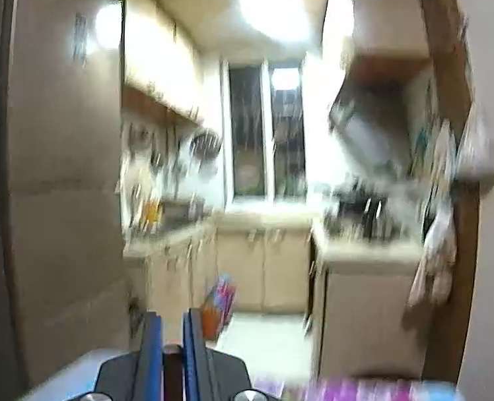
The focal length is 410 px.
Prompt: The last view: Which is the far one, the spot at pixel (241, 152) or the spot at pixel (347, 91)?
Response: spot at pixel (241, 152)

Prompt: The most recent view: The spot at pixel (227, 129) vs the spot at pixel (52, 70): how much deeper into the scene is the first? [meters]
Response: 2.76

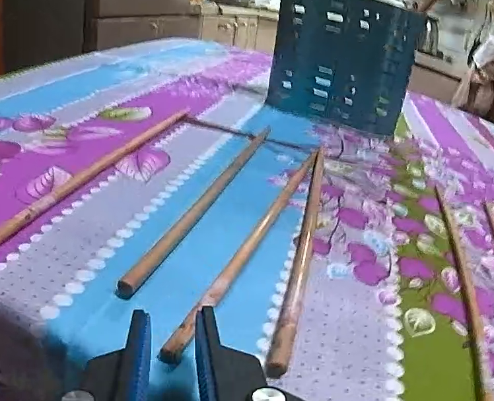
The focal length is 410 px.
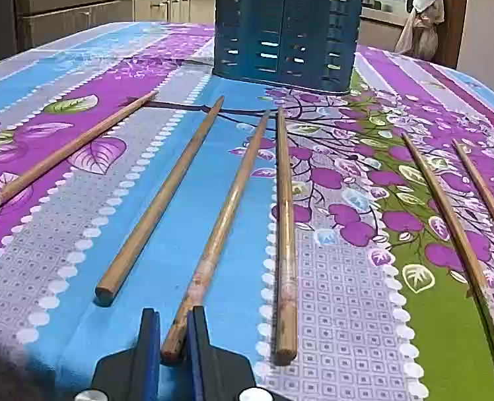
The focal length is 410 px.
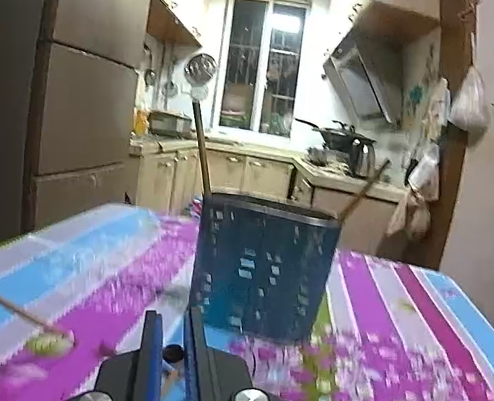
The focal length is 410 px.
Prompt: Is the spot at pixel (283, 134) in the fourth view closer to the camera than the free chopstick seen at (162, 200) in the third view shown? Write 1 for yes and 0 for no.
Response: 0

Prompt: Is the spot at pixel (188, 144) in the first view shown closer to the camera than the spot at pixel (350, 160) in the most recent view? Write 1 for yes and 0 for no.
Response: 0

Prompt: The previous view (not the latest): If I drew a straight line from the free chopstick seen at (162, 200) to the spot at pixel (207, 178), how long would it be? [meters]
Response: 0.04

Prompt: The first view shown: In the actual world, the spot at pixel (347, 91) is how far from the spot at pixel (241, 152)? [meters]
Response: 1.63

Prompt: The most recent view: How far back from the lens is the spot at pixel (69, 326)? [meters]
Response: 0.37

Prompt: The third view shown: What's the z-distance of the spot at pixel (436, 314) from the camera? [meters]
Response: 0.15

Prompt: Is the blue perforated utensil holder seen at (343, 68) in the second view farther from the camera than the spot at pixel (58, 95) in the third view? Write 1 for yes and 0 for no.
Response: 1

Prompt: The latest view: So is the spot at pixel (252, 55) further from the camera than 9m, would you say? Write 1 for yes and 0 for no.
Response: 0

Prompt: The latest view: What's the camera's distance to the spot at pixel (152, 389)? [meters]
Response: 0.08

